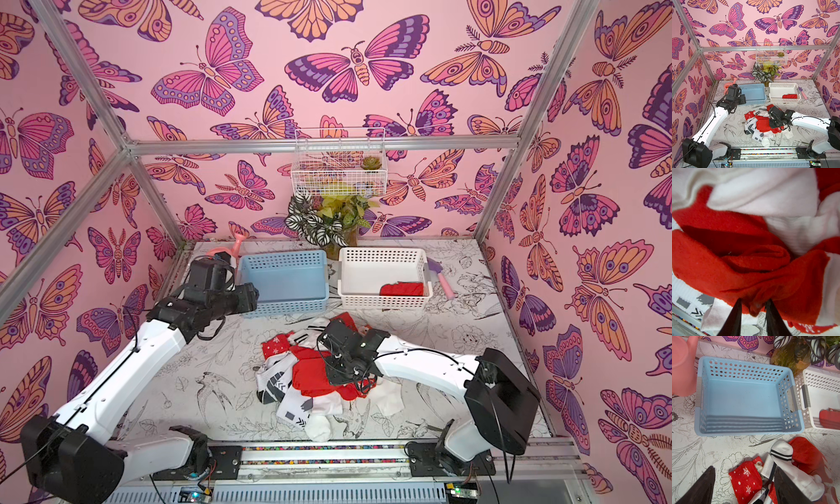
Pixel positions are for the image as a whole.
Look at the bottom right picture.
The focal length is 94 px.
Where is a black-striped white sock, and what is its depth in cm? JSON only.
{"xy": [782, 452], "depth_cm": 30.8}
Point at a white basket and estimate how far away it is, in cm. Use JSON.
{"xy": [826, 379], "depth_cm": 38.0}
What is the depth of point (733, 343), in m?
0.42
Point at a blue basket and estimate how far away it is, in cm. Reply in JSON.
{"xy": [743, 400], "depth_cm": 34.4}
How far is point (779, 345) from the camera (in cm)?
26.1
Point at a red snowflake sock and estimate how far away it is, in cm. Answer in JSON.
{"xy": [746, 480], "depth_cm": 25.6}
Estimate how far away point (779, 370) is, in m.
0.33
